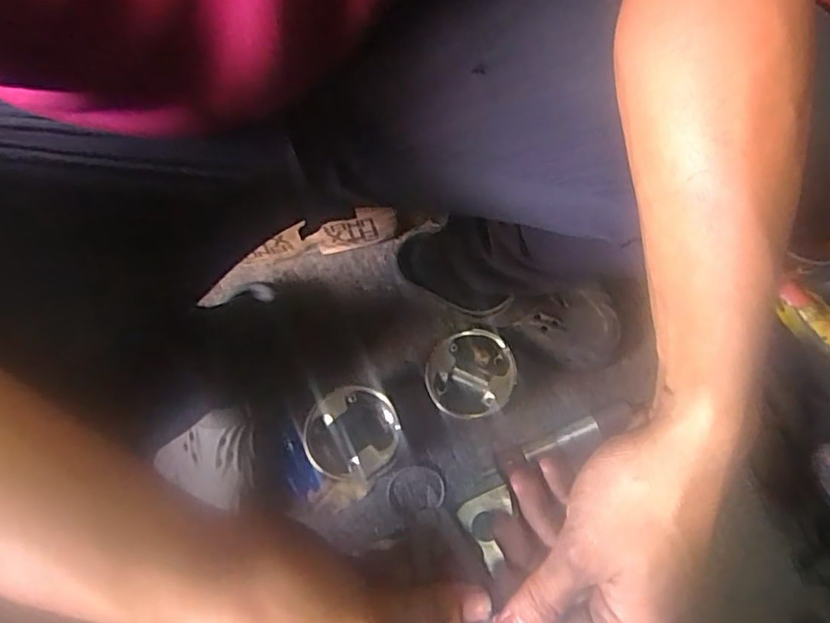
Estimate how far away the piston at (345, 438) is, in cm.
61.4
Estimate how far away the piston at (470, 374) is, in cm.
63.2
